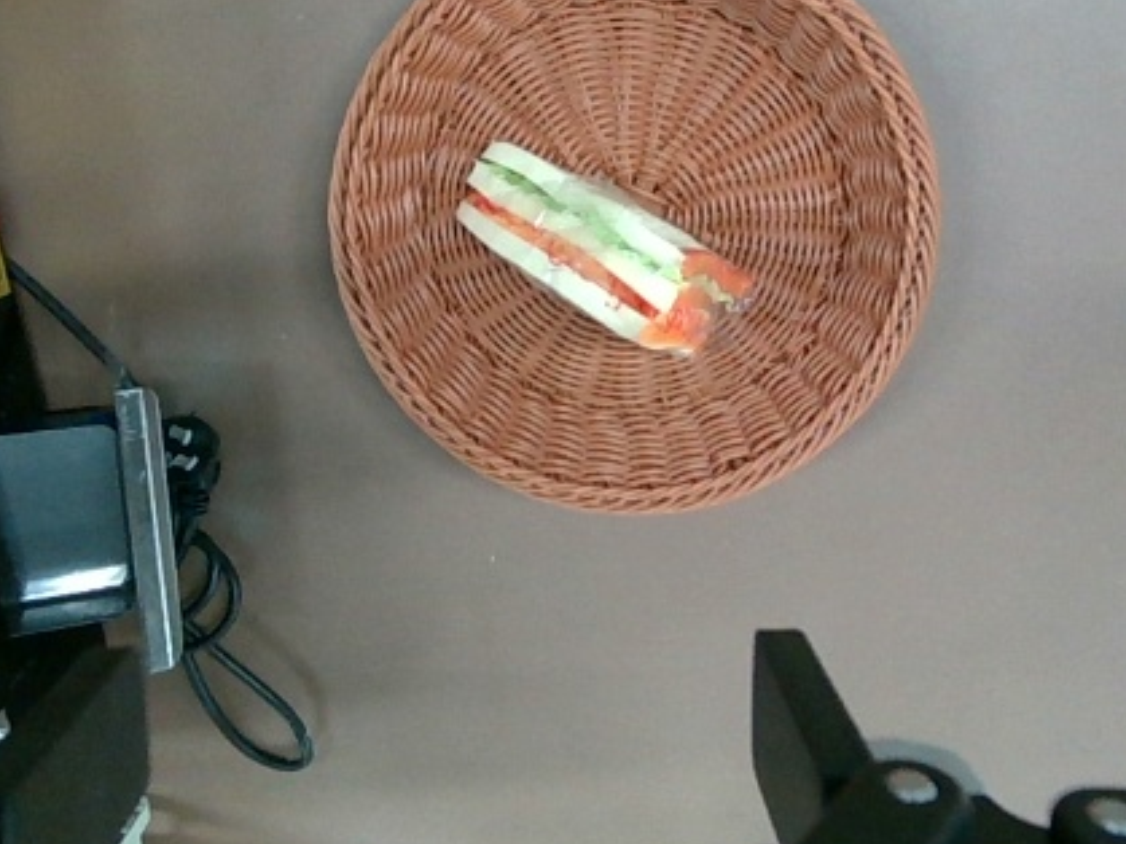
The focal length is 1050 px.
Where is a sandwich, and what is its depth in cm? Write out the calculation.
Position in the image: (597, 245)
Opposite edges: (564, 298), (631, 200)
Size in the image = √((631 - 564)² + (298 - 200)²) = 119 px
Physical size ≈ 5.3 cm
Depth = focal length × physical size / size in the image = 1050 × 5.3 / 119 = 46.8 cm
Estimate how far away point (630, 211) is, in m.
0.47
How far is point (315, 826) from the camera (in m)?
0.66
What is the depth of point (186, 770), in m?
0.65
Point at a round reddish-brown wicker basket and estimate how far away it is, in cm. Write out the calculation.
Position in the image: (812, 412)
Opposite edges: (329, 211), (939, 211)
Size in the image = 939 - 329 = 610 px
Physical size ≈ 29.4 cm
Depth = focal length × physical size / size in the image = 1050 × 29.4 / 610 = 50.6 cm
